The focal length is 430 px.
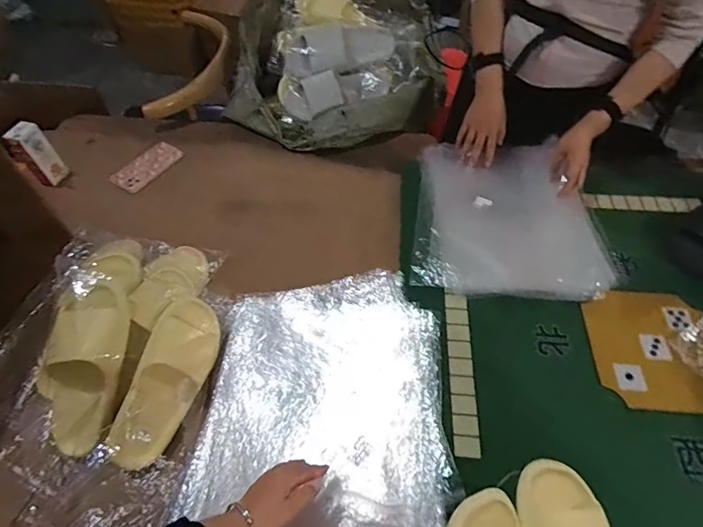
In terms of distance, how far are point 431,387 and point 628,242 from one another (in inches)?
23.04

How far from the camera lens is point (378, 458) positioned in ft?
1.97

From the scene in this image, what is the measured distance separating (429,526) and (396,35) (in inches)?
45.43

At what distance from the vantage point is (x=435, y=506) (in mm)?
554

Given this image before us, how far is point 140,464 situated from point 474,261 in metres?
0.64

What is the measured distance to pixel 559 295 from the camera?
0.76 metres

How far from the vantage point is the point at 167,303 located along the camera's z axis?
0.70 metres

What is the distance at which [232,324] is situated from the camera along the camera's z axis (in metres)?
0.74

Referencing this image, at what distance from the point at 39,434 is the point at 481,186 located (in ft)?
2.99

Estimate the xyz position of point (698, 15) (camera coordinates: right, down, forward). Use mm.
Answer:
(602, -431, 748)

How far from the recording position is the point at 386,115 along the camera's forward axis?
101.2 cm

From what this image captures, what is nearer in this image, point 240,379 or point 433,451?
point 433,451

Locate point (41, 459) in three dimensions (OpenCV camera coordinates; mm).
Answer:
(-479, 303, 665)

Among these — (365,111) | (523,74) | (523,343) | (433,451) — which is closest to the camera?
(433,451)

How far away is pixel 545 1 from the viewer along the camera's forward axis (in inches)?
31.61

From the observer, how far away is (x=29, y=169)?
0.88 meters

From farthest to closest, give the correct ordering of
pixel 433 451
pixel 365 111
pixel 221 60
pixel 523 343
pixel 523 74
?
pixel 221 60, pixel 365 111, pixel 523 74, pixel 523 343, pixel 433 451

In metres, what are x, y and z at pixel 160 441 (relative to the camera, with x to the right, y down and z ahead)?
(-0.281, 0.262, 0.634)

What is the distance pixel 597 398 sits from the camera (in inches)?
27.05

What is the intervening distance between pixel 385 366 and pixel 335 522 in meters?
0.22

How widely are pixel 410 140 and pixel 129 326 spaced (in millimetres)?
749

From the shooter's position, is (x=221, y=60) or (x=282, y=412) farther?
(x=221, y=60)
